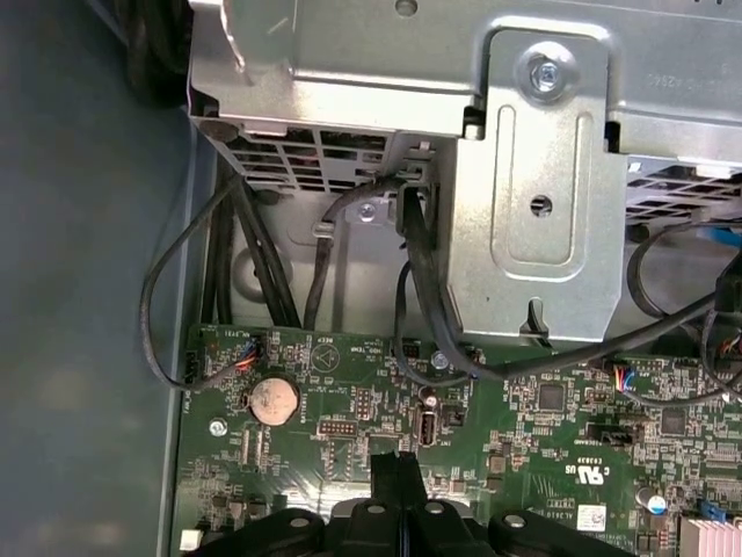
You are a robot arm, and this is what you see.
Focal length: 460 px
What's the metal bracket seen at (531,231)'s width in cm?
about 4.8 cm

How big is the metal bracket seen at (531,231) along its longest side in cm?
about 7.6 cm

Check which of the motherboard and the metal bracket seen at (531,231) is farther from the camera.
the motherboard

